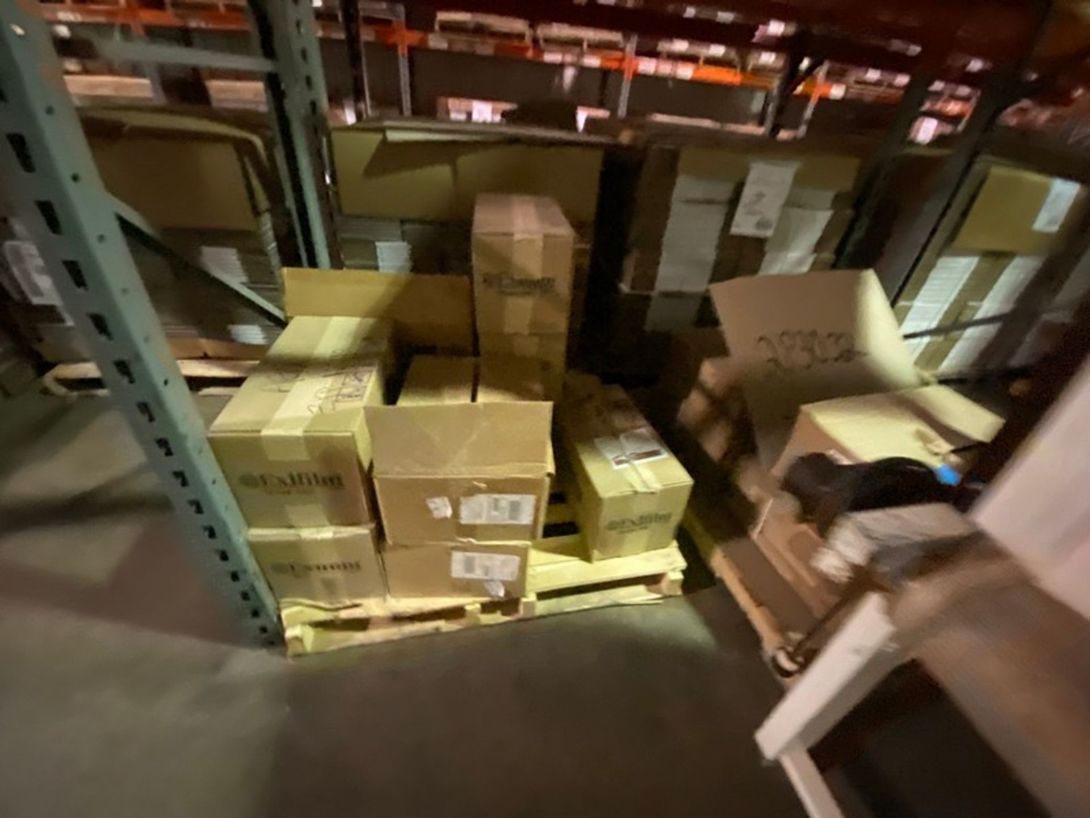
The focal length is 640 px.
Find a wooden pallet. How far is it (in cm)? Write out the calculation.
Location: (463, 613)
Endpoints: (286, 636), (682, 560)
Size in the image = √((682 − 286)² + (636 − 560)²) = 403 px
True size ≈ 107.7 cm
Depth = focal length × true size ÷ size in the image = 640 × 107.7 ÷ 403 = 171.0 cm
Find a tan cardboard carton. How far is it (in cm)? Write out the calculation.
Location: (891, 428)
Endpoints: (788, 438), (1000, 419)
Size in the image = √((1000 − 788)² + (438 − 419)²) = 213 px
True size ≈ 48.0 cm
Depth = focal length × true size ÷ size in the image = 640 × 48.0 ÷ 213 = 144.2 cm
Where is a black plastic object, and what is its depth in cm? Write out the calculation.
Location: (859, 487)
Endpoints: (785, 489), (948, 487)
Size in the image = √((948 − 785)² + (489 − 487)²) = 163 px
True size ≈ 30.2 cm
Depth = focal length × true size ÷ size in the image = 640 × 30.2 ÷ 163 = 118.6 cm
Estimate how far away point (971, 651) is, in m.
0.829
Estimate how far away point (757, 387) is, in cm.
163.2
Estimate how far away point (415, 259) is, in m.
2.165
